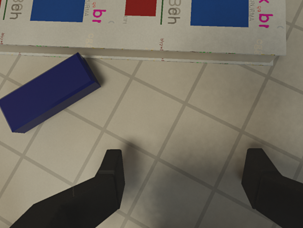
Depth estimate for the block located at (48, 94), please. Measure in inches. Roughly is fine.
5in
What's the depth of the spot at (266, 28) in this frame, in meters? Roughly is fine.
0.11m
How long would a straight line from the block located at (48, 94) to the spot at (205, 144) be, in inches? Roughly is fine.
4in
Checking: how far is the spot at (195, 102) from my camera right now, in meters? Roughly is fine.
0.13m
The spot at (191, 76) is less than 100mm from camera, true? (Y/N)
N
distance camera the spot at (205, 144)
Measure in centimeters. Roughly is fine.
12cm
